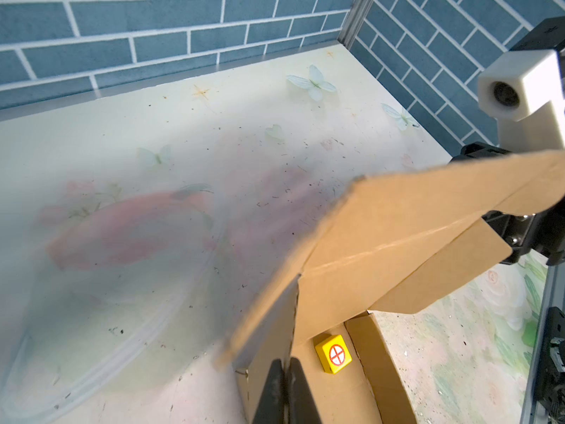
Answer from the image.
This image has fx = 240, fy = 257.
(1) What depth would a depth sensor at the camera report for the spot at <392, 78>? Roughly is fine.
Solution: That's 0.69 m.
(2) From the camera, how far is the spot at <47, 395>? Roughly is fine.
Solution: Somewhere near 0.19 m.
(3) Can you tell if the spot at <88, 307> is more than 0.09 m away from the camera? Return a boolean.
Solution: true
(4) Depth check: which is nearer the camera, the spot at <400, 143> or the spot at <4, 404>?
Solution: The spot at <4, 404> is the nearer one.
